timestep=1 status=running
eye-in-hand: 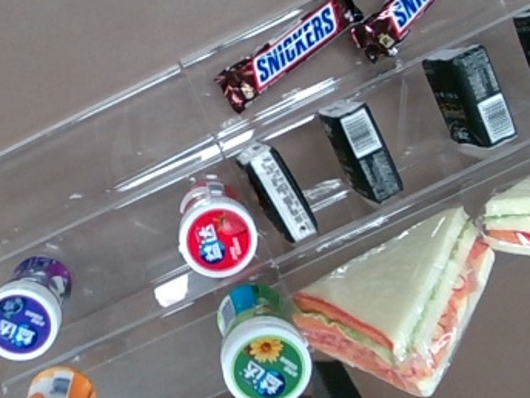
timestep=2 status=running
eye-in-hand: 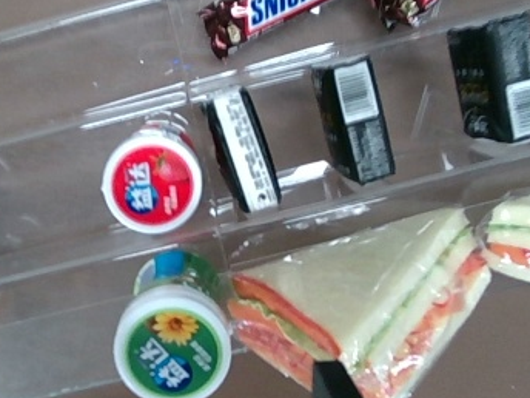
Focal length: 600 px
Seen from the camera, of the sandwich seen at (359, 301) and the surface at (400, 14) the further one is the surface at (400, 14).
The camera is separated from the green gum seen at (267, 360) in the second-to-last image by 37.3 cm.
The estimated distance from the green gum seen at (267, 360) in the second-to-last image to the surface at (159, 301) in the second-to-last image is 23.2 cm.
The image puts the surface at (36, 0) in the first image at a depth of 51.9 cm.
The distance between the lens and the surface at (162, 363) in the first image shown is 58.1 cm.
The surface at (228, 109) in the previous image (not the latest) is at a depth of 56.2 cm.
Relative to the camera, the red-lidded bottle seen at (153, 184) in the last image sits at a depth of 32.2 cm.
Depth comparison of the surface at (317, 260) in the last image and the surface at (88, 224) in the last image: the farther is the surface at (88, 224) in the last image.
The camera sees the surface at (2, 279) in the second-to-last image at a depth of 56.6 cm.
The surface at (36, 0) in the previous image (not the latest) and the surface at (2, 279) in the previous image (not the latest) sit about 27.4 cm from each other.
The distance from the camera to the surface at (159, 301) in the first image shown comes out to 58.0 cm.
